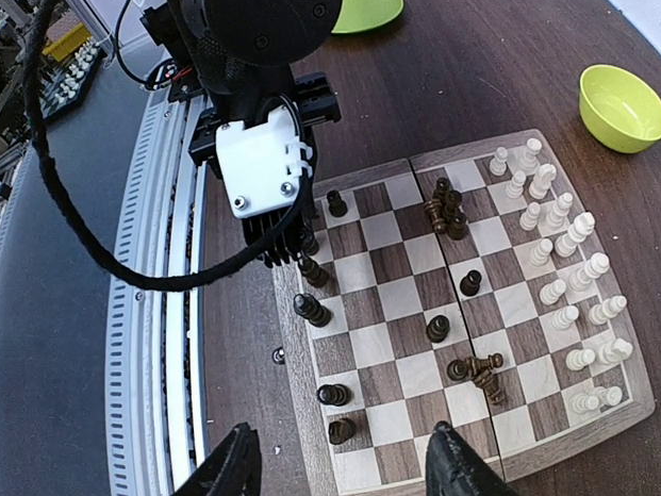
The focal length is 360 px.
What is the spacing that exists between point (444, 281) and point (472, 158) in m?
0.12

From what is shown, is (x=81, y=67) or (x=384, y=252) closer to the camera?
(x=384, y=252)

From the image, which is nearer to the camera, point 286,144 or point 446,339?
point 286,144

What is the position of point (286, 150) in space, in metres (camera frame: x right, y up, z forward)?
(-0.022, 0.049, 0.178)

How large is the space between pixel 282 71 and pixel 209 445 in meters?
0.31

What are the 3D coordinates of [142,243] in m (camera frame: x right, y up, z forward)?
(-0.220, 0.006, 0.384)

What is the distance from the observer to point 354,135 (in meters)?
0.38

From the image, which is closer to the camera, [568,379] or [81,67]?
[568,379]

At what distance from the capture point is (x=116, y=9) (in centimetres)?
56.0

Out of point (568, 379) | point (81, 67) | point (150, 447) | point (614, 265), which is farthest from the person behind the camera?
point (81, 67)

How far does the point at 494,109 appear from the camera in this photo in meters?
0.36

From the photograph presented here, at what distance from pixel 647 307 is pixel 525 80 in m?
0.29

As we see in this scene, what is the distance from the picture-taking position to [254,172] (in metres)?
0.18

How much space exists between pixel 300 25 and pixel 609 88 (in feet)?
1.32

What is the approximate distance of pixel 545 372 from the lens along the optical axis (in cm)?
22.8

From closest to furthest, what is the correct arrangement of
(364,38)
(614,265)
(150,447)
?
(614,265) < (150,447) < (364,38)

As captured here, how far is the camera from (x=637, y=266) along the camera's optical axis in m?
0.26

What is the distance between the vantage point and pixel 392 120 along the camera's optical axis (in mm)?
380

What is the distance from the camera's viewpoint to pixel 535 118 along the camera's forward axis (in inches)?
13.53

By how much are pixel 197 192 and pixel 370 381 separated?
0.935 feet

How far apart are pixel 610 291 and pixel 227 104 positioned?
0.32m

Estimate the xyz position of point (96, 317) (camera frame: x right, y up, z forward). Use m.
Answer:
(-0.275, -0.082, 0.359)

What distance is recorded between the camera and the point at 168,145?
1.453ft
